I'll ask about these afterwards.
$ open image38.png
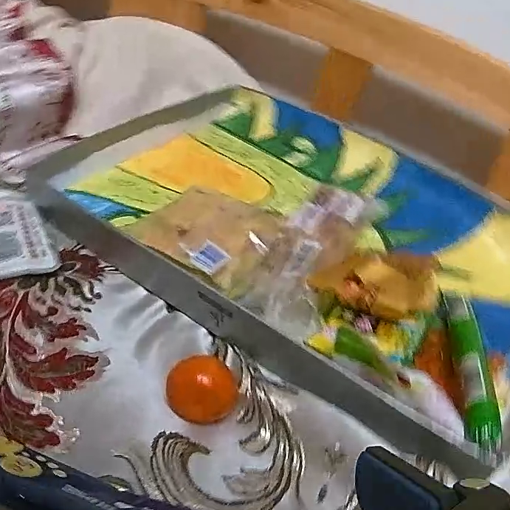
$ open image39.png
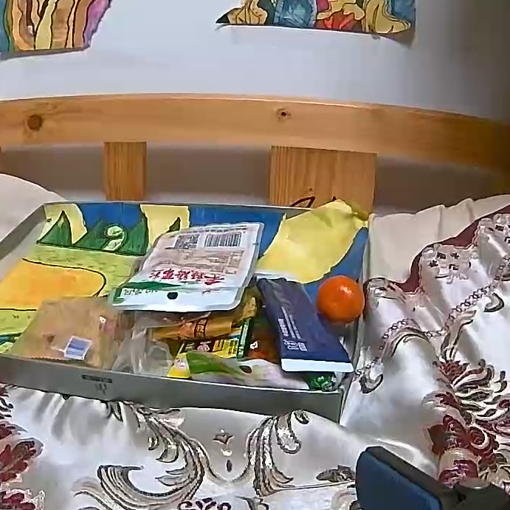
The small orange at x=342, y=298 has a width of 3.4 cm.
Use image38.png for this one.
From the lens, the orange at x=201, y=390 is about 25.4 cm away.
